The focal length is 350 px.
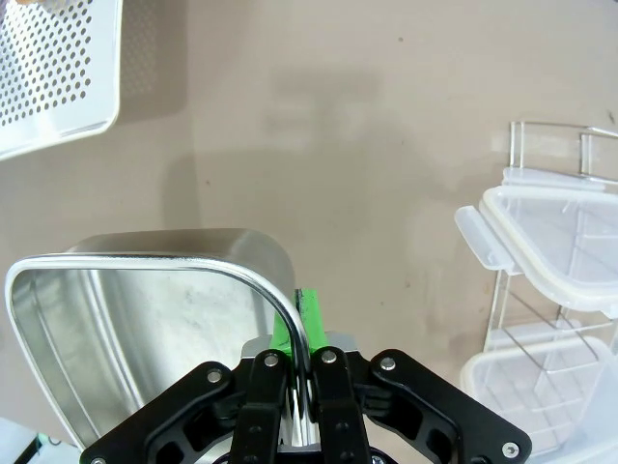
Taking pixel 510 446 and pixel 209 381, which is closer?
pixel 510 446

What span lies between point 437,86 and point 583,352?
1.068 ft

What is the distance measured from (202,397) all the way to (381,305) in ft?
0.771

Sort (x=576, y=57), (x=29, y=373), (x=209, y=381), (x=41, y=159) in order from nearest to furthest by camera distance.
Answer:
(x=209, y=381), (x=576, y=57), (x=41, y=159), (x=29, y=373)

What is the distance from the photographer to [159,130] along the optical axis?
0.275m

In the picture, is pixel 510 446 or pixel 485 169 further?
pixel 485 169

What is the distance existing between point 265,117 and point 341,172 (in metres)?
0.077

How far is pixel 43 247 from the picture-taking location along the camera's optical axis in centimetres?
30.3

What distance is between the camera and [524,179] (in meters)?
0.273

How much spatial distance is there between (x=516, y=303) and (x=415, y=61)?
244 millimetres

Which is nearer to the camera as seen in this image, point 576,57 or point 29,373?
point 576,57

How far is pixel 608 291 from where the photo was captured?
0.393ft

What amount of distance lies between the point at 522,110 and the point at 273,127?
0.224 metres

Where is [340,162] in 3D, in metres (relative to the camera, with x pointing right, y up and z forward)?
(0.022, 0.061, 0.279)

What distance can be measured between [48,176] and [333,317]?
321mm

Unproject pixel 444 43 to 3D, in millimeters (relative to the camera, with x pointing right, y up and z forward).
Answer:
(112, 167, 254)

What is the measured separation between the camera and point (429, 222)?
11.35 inches

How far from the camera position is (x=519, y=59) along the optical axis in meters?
0.254

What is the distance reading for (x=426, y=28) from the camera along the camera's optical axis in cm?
25.1

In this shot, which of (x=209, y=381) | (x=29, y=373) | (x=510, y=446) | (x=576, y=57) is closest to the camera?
(x=510, y=446)

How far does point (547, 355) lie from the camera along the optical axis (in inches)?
11.83

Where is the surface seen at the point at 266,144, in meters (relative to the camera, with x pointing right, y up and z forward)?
(-0.037, 0.076, 0.276)

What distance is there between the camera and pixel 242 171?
0.281 m
